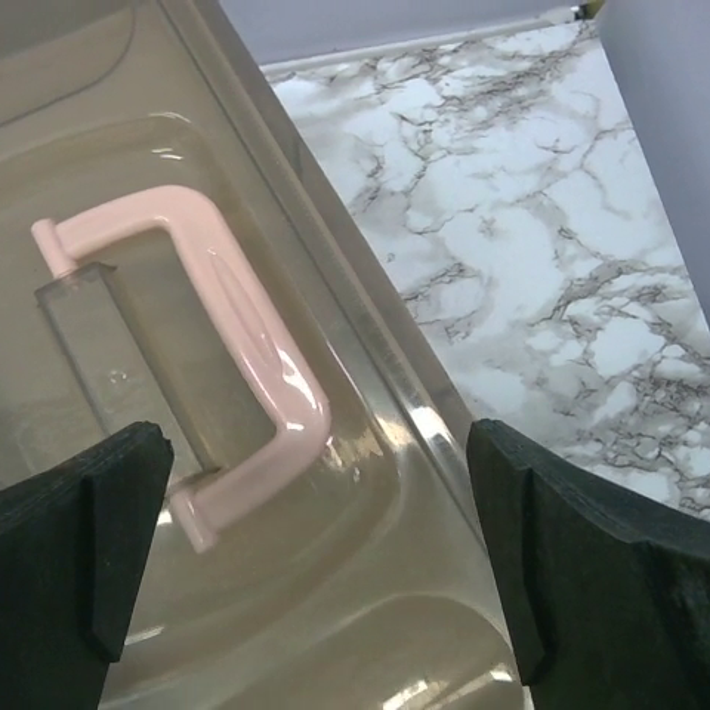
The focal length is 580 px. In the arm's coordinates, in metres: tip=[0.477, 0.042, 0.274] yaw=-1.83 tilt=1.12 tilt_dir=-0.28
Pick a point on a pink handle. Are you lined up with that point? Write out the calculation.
Pink handle: pixel (240, 340)
Spot straight below the gripper: (315, 448)
Gap right in the image ~ -0.024 m
Gap up in the image ~ 0.035 m
Image right, in the arm's axes = (cos(yaw), sin(yaw)) = (cos(-1.83), sin(-1.83)) = (-0.256, -0.967)
Image up, in the arm's axes = (-sin(yaw), cos(yaw)) = (0.967, -0.256)
Move = gap right * image right + gap up * image up = -0.024 * (-0.256, -0.967) + 0.035 * (0.967, -0.256) = (0.040, 0.014) m
New position = tip + move = (0.477, 0.042) + (0.040, 0.014) = (0.517, 0.056) m
Distance to move = sqrt(0.040**2 + 0.014**2) = 0.042 m
Lined up (within 0.02 m)? 0.042 >= 0.02, so no
